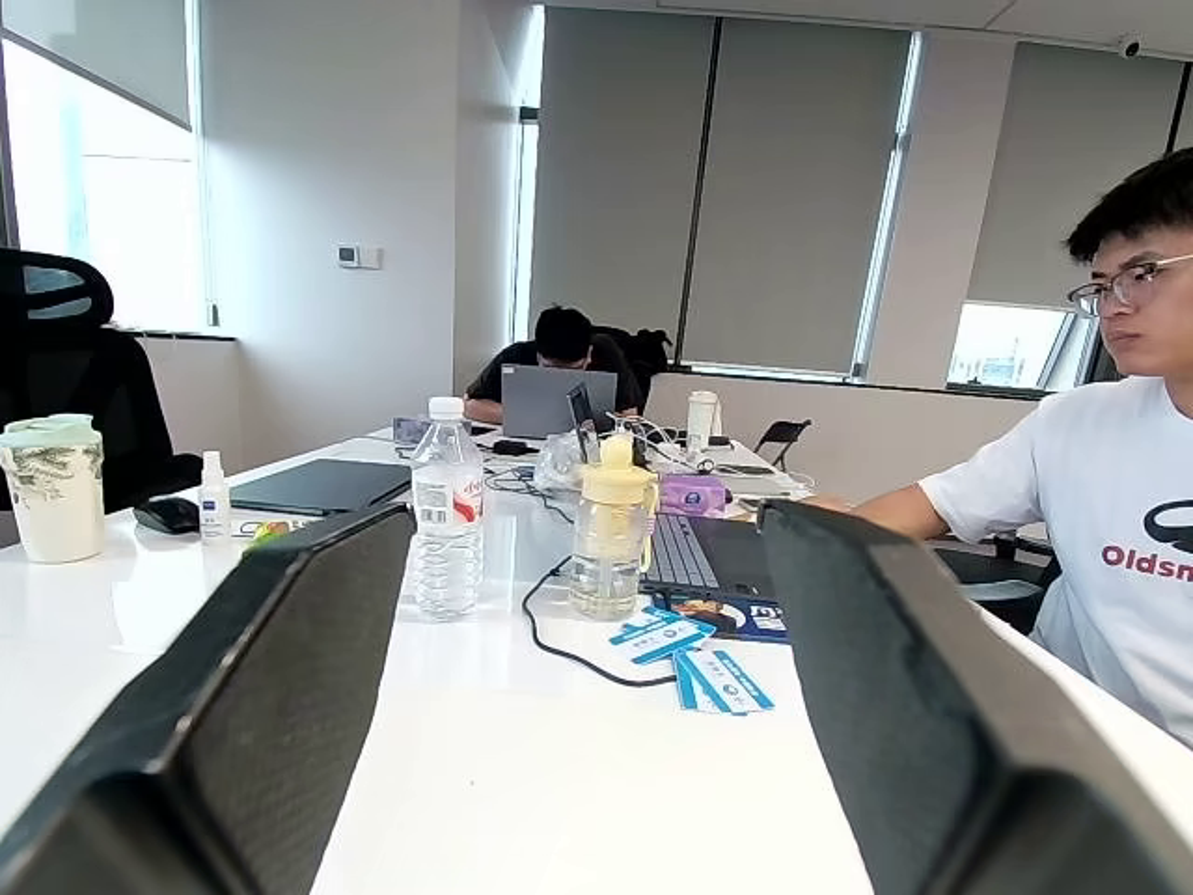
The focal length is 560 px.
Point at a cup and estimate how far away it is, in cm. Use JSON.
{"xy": [51, 455], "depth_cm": 61.5}
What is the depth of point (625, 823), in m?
0.36
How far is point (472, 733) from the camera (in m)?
0.44
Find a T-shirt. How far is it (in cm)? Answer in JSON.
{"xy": [1095, 467], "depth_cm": 77.6}
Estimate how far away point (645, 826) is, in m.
0.36
